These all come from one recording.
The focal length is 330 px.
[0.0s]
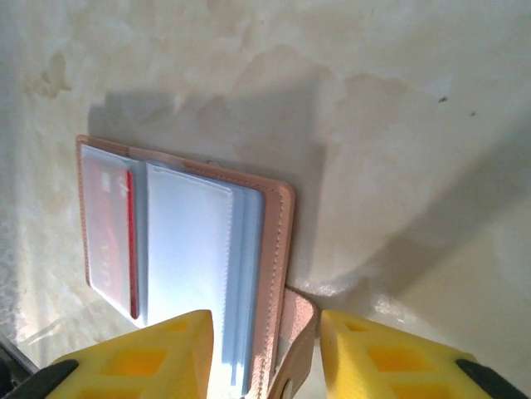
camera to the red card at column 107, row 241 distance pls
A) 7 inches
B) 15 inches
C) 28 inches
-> A) 7 inches
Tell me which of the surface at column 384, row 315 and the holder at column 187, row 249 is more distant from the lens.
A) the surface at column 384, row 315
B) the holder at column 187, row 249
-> B) the holder at column 187, row 249
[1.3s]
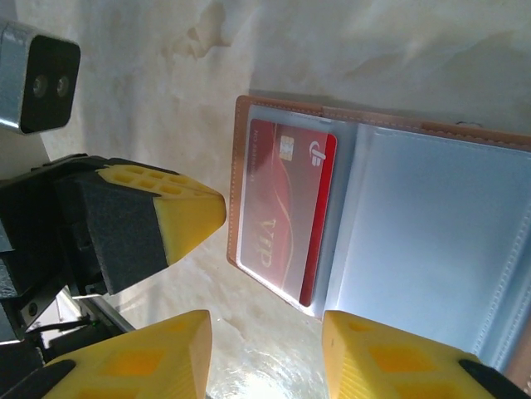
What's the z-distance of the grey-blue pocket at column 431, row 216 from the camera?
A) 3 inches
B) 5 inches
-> B) 5 inches
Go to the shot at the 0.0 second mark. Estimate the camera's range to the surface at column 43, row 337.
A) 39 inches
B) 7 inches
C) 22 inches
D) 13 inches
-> D) 13 inches
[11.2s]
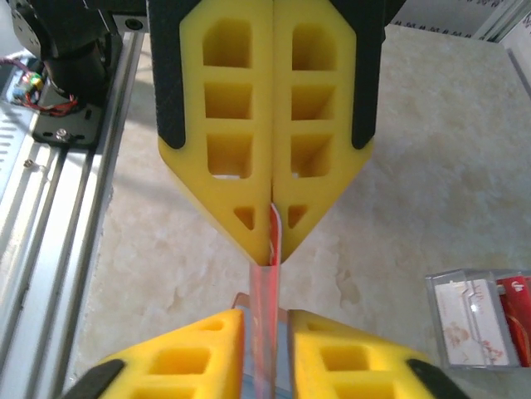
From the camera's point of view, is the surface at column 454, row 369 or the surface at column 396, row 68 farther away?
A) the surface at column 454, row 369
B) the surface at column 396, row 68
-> B) the surface at column 396, row 68
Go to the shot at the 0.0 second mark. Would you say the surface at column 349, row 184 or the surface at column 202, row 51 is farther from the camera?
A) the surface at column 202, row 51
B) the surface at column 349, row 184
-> A) the surface at column 202, row 51
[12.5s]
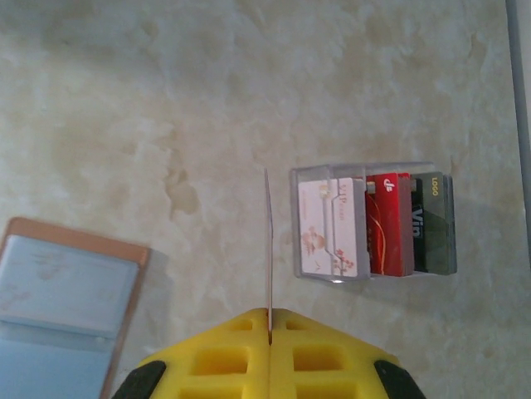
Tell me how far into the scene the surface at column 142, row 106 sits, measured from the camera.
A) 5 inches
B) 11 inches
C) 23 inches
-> B) 11 inches
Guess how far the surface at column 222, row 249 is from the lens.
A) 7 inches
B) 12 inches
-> B) 12 inches
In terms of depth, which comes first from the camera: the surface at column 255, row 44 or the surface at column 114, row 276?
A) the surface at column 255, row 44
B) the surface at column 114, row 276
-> B) the surface at column 114, row 276
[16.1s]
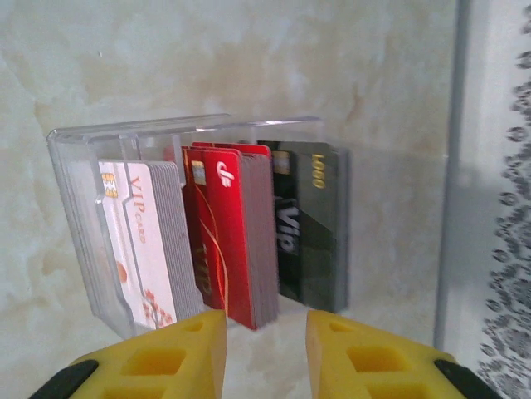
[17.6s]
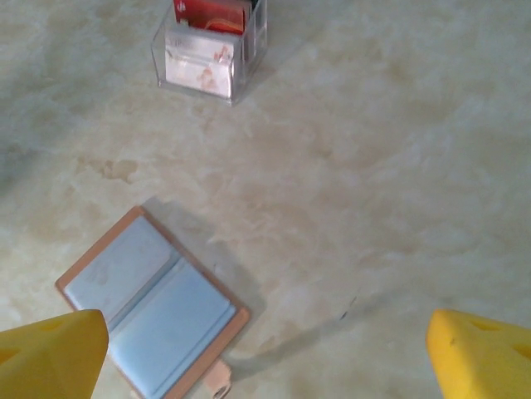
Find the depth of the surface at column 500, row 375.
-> 3 inches
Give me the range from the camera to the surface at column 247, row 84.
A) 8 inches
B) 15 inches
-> B) 15 inches
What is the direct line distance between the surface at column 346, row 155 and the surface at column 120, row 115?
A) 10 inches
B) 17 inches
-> A) 10 inches
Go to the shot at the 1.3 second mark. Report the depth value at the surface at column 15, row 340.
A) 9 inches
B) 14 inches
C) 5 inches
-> C) 5 inches
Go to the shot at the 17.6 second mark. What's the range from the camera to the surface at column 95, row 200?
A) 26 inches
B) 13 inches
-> B) 13 inches
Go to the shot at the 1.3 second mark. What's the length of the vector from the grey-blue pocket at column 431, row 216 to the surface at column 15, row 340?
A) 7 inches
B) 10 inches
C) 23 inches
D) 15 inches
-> A) 7 inches
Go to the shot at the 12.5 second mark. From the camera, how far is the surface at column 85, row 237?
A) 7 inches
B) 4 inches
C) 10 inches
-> C) 10 inches
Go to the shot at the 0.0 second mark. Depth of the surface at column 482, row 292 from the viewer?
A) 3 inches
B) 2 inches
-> A) 3 inches
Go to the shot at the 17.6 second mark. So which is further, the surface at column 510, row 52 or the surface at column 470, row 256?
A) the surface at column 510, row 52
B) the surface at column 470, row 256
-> A) the surface at column 510, row 52
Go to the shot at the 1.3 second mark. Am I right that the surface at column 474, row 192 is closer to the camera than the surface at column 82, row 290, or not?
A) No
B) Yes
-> B) Yes
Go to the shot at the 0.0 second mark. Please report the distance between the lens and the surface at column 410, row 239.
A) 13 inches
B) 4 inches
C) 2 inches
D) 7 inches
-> B) 4 inches
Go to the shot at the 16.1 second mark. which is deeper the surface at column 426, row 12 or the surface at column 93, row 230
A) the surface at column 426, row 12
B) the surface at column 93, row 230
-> A) the surface at column 426, row 12
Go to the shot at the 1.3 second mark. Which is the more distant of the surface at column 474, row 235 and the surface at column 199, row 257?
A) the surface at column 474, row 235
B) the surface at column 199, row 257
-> B) the surface at column 199, row 257
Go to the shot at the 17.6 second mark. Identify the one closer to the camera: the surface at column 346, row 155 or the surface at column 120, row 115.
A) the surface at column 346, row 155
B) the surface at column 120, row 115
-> A) the surface at column 346, row 155
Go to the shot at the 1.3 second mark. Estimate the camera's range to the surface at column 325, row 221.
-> 6 inches
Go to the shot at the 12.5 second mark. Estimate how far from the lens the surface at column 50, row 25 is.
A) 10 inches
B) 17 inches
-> A) 10 inches
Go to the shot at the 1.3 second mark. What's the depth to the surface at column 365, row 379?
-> 2 inches
